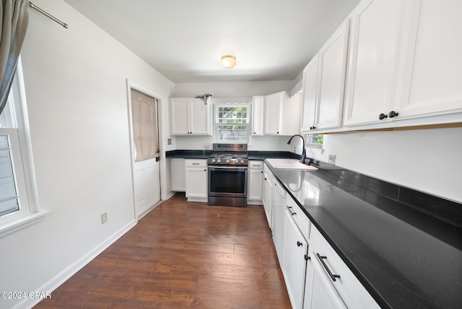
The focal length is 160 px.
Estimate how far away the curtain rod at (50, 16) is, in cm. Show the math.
Edge pixels: (29, 3), (68, 27)
Physical size ≈ 36.1 cm
Apparent size = sqrt((68 - 29)^2 + (27 - 3)^2) = 46 px
Distance = focal length * physical size / apparent size = 160 * 36.1 / 46 = 125.6 cm
